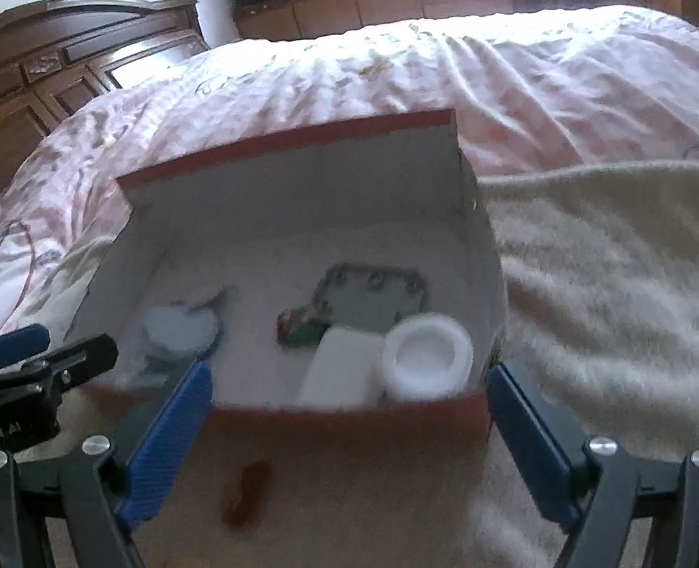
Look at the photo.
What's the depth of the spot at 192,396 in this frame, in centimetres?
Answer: 9.8
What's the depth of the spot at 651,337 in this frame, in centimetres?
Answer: 17.3
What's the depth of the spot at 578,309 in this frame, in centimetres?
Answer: 20.1
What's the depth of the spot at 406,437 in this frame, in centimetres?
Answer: 17.7
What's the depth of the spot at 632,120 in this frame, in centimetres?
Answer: 27.7
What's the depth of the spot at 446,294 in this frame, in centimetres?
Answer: 23.3
